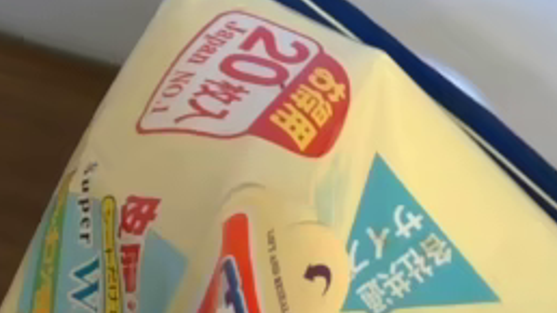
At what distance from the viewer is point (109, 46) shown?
29.0cm

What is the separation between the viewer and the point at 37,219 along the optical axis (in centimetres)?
25.2

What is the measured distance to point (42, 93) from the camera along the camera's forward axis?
0.28 m

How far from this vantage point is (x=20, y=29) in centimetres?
28.9

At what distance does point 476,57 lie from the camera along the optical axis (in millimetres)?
274

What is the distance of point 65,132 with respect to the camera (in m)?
0.27

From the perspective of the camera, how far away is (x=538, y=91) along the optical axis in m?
0.28
